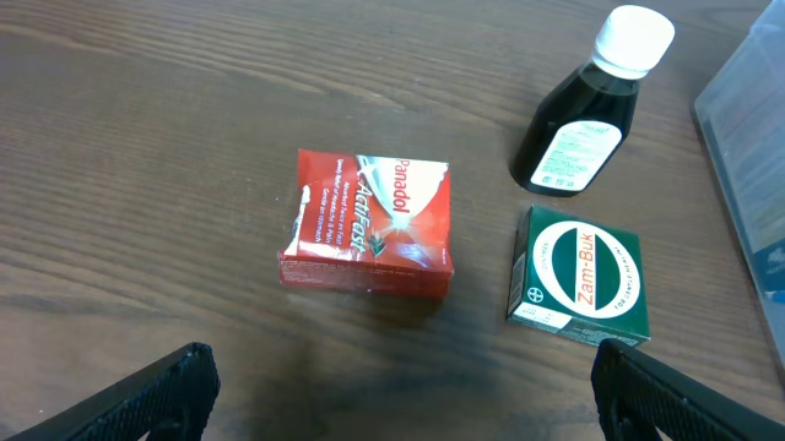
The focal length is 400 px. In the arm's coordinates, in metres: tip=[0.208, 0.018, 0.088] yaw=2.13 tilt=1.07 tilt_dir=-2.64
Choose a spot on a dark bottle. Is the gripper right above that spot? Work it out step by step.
Dark bottle: pixel (583, 116)
Where the gripper would land: (368, 425)
Gap right in the image ≈ 0.103 m
Gap up in the image ≈ 0.138 m
Image right, in the arm's axes = (cos(yaw), sin(yaw)) = (cos(2.13), sin(2.13)) = (-0.531, 0.848)
Image up, in the arm's axes = (-sin(yaw), cos(yaw)) = (-0.848, -0.531)
Move = gap right × image right + gap up × image up = 0.103 × (-0.531, 0.848) + 0.138 × (-0.848, -0.531) = (-0.172, 0.014) m
Goal = tip + move = (0.208, 0.018) + (-0.172, 0.014) = (0.036, 0.032) m
Length of the move = √((-0.172)² + 0.014²) = 0.173 m
Lined up (within 0.02 m)? 0.173 ≥ 0.02, so no
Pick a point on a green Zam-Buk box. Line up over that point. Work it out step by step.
Green Zam-Buk box: pixel (579, 272)
Where the gripper would land: (368, 425)
Gap right in the image ≈ 0.102 m
Gap up in the image ≈ 0.067 m
Image right, in the arm's axes = (cos(yaw), sin(yaw)) = (cos(2.13), sin(2.13)) = (-0.531, 0.848)
Image up, in the arm's axes = (-sin(yaw), cos(yaw)) = (-0.848, -0.531)
Move = gap right × image right + gap up × image up = 0.102 × (-0.531, 0.848) + 0.067 × (-0.848, -0.531) = (-0.111, 0.051) m
Goal = tip + move = (0.208, 0.018) + (-0.111, 0.051) = (0.097, 0.069) m
Length of the move = √((-0.111)² + 0.051²) = 0.122 m
Already lined up (within 0.02 m)? 0.122 ≥ 0.02, so no
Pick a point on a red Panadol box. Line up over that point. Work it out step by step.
Red Panadol box: pixel (369, 223)
Where the gripper would land: (368, 425)
Gap right in the image ≈ -0.005 m
Gap up in the image ≈ 0.084 m
Image right, in the arm's axes = (cos(yaw), sin(yaw)) = (cos(2.13), sin(2.13)) = (-0.531, 0.848)
Image up, in the arm's axes = (-sin(yaw), cos(yaw)) = (-0.848, -0.531)
Move = gap right × image right + gap up × image up = -0.005 × (-0.531, 0.848) + 0.084 × (-0.848, -0.531) = (-0.069, -0.049) m
Goal = tip + move = (0.208, 0.018) + (-0.069, -0.049) = (0.139, -0.031) m
Length of the move = √((-0.069)² + (-0.049)²) = 0.085 m
Already lined up (within 0.02 m)? 0.085 ≥ 0.02, so no
